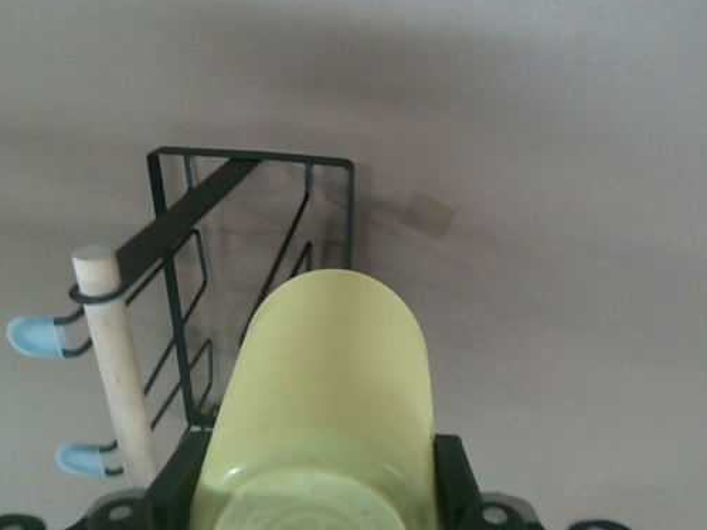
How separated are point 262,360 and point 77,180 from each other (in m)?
0.29

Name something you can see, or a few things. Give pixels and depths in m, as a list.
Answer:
- cup [325,384]: 0.134 m

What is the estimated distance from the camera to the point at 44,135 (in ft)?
1.20

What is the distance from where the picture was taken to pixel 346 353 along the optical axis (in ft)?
0.48

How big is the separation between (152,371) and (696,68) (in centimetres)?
42.6

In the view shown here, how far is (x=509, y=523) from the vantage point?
10.9 centimetres

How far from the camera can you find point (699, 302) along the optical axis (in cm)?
34.2

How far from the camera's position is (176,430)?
1.557 feet

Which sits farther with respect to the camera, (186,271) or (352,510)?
(186,271)

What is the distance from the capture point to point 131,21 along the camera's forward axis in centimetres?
32.4

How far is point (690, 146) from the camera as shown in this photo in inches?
11.88

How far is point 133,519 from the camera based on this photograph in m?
0.11

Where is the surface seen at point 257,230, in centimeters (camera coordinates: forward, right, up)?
(37.2, -6.5, 2.3)

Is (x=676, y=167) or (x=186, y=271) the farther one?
(x=186, y=271)

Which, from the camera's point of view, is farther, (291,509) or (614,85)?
(614,85)

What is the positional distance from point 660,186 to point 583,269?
0.07m

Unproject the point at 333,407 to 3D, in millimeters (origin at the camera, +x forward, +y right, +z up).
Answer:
(126, -5, -33)

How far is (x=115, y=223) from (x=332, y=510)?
0.33 meters
